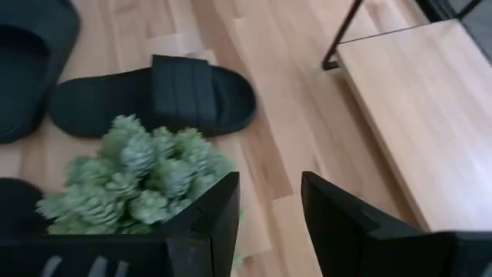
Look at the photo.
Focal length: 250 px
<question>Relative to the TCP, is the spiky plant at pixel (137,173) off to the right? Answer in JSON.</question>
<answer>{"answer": false}</answer>
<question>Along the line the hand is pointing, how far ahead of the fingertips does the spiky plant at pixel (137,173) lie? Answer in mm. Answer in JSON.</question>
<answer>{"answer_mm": 51}</answer>
